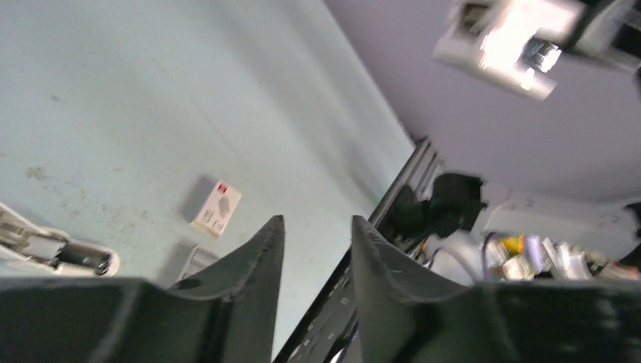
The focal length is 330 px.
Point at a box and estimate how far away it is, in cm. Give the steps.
Pixel: (217, 211)
Edges: (205, 231), (228, 185)
Span in pixels = √((228 − 205)² + (231 − 185)²) = 51 px
True span ≈ 5.5 cm
Distance = focal length × true span ÷ span in pixels = 330 × 5.5 ÷ 51 = 35.6 cm
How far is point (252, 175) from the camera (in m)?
0.399
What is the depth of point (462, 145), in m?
0.771
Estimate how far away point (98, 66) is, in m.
0.314
